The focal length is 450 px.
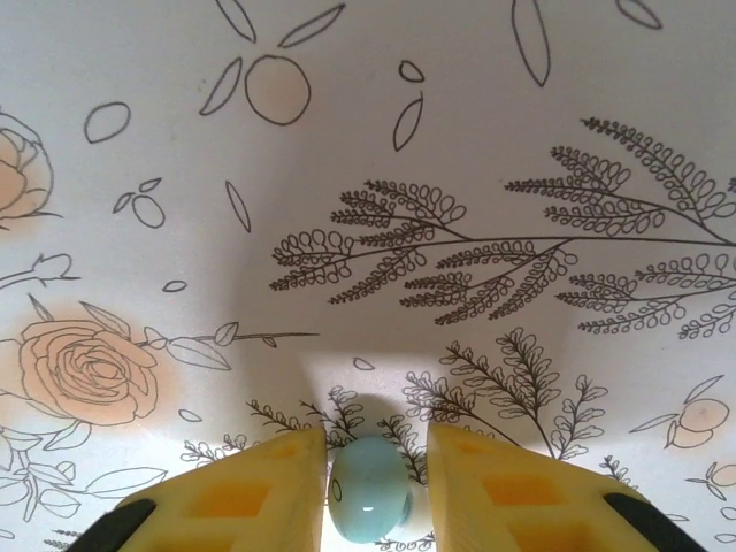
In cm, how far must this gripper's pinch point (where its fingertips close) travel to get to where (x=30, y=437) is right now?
7.4

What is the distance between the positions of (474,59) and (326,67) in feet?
0.066

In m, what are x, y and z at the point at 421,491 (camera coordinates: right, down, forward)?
(0.011, 0.048, 0.100)

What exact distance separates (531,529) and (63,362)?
0.281 feet

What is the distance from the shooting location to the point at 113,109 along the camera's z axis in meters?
0.064

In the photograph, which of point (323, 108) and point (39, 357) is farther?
point (39, 357)

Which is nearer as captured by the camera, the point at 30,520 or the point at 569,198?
the point at 569,198

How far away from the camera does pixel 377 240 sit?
0.073m

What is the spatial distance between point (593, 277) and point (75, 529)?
130 millimetres

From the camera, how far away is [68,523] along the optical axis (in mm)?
107

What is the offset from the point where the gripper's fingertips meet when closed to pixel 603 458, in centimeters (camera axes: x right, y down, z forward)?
(4.8, 0.3, 0.1)

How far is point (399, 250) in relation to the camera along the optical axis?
0.074 metres

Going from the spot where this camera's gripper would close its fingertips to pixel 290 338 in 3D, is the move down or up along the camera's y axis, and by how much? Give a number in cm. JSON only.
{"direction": "up", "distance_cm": 2.4}

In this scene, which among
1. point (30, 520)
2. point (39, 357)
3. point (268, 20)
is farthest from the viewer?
point (30, 520)

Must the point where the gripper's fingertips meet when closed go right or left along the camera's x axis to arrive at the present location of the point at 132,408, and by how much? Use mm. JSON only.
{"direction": "left", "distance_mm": 49}

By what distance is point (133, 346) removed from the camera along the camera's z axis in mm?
83

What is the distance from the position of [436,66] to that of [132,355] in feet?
0.240

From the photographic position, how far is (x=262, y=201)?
7.0 centimetres

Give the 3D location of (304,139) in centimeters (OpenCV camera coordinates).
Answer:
(-1.0, -2.0, 6.6)

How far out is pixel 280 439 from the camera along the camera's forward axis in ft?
0.275

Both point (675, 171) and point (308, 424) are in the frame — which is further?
point (308, 424)

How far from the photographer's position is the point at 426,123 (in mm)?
64

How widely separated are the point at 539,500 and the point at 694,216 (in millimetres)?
51

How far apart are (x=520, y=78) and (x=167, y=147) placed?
5.2 cm

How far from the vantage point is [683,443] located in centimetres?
9.2

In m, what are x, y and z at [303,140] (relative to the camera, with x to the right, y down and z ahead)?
(-0.010, -0.020, 0.066)

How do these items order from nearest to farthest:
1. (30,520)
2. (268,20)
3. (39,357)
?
(268,20), (39,357), (30,520)
